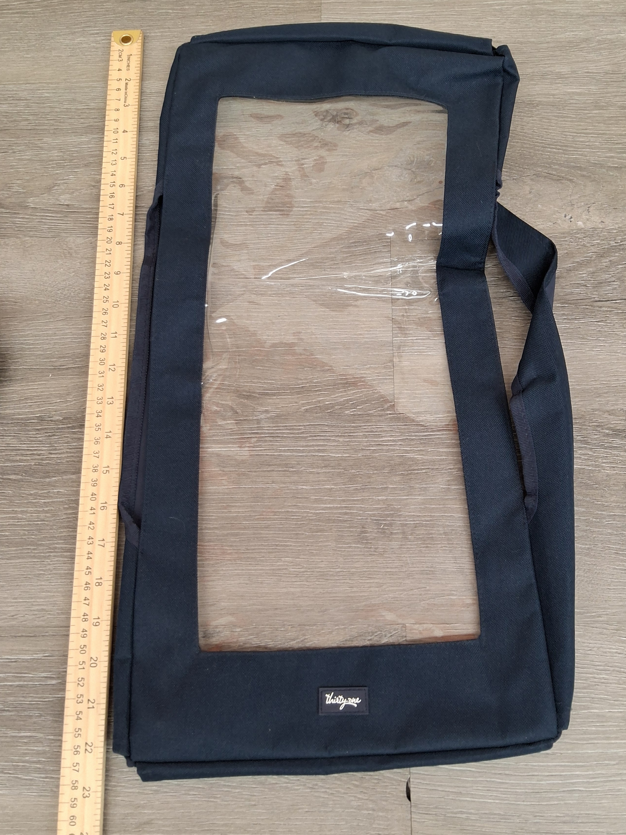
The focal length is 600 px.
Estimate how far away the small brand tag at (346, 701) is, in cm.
38.1
